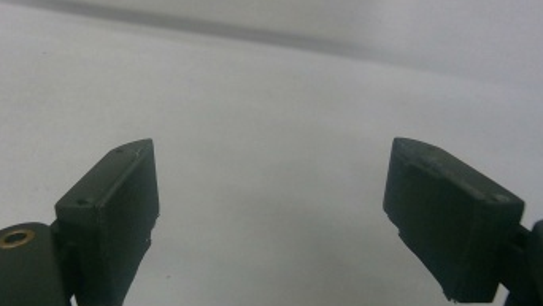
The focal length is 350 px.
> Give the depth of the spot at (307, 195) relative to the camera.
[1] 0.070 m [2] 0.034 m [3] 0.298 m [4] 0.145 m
[4] 0.145 m
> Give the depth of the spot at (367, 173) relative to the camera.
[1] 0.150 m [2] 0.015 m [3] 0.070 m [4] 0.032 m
[1] 0.150 m
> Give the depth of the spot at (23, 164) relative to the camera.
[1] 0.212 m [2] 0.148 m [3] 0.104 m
[2] 0.148 m
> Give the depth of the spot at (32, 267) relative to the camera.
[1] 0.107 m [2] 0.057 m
[2] 0.057 m
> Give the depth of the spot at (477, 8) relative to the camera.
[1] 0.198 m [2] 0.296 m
[1] 0.198 m
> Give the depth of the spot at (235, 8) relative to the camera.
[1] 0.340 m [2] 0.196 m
[2] 0.196 m
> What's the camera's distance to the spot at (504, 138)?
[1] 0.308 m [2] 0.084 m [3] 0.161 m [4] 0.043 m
[3] 0.161 m
